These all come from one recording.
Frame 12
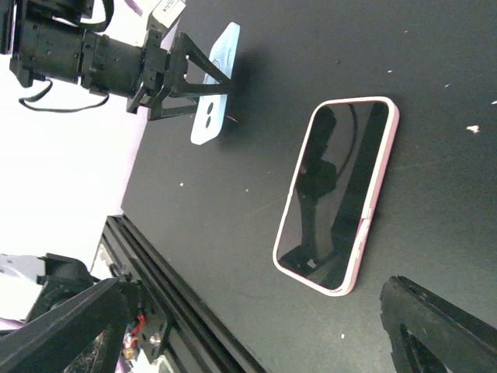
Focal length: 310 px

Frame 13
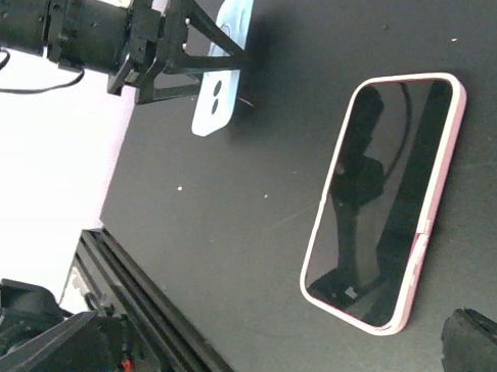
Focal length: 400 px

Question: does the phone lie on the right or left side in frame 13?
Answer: right

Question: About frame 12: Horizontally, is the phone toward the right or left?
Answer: right

